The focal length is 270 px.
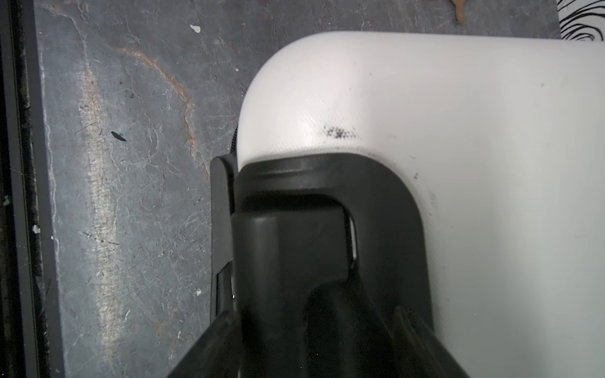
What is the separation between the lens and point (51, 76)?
254 mm

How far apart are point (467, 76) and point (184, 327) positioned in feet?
1.008

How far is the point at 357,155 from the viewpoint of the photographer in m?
0.086

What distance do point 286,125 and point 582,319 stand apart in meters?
0.138

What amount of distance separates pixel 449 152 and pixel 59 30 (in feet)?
1.136

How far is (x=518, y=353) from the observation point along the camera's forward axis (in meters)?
0.101

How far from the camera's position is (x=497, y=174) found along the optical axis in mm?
108

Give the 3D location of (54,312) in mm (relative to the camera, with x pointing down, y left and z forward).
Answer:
(102, 221, 260)

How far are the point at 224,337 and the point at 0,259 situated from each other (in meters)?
0.296

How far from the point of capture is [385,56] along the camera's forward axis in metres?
0.098

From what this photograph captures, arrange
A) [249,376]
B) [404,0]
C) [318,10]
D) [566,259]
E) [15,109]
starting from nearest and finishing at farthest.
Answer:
[249,376]
[566,259]
[15,109]
[318,10]
[404,0]

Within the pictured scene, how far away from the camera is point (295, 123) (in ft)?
0.289

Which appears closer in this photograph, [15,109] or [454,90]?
[454,90]

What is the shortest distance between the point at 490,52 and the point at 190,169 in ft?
0.864

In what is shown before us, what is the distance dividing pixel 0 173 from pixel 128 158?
3.99 inches

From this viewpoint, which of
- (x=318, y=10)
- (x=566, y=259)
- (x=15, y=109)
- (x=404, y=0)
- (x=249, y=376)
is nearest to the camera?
(x=249, y=376)

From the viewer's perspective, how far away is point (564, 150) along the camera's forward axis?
0.366ft

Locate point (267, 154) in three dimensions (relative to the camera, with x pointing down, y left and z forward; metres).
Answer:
(-0.011, 0.011, 0.090)

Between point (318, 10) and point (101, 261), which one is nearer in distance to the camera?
point (101, 261)

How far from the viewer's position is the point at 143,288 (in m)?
0.274

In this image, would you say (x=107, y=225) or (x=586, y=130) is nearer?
(x=586, y=130)

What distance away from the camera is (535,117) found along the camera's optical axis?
4.37 inches

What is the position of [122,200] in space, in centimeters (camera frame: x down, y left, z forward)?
(0.9, 17.1, 26.9)
